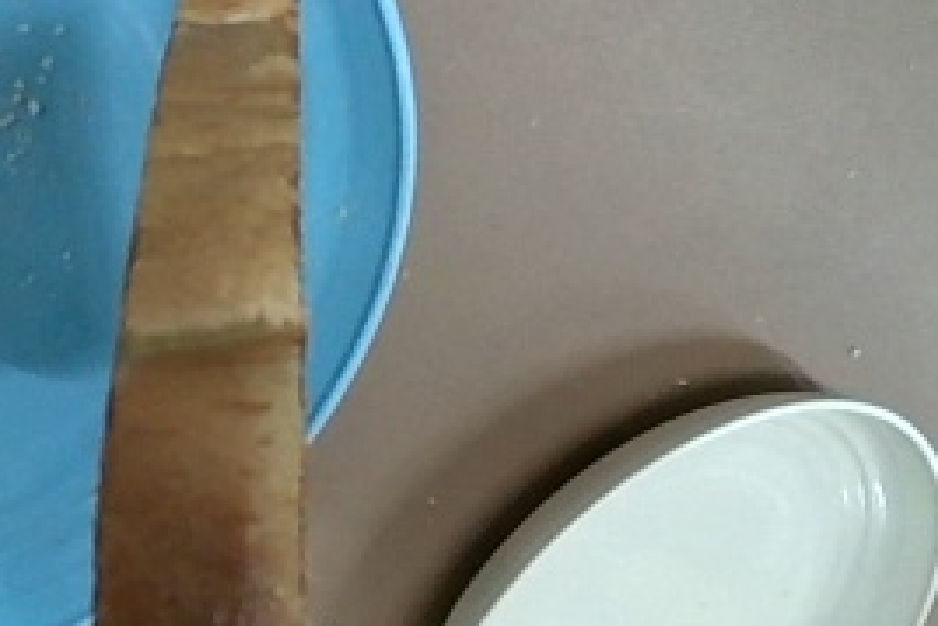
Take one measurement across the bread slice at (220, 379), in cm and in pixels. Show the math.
True size ≈ 1.6 cm
Edges: (117, 379), (302, 379)
Apparent size = 302 - 117 = 185 px
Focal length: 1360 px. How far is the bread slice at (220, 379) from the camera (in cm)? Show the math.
Depth = focal length · true size / apparent size = 1360 · 1.6 / 185 = 11.8 cm
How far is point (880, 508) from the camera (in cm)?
44.6
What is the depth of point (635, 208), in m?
0.349
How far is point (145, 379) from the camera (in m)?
0.116
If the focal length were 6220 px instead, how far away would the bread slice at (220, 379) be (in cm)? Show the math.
Depth = focal length · true size / apparent size = 6220 · 1.6 / 185 = 53.8 cm
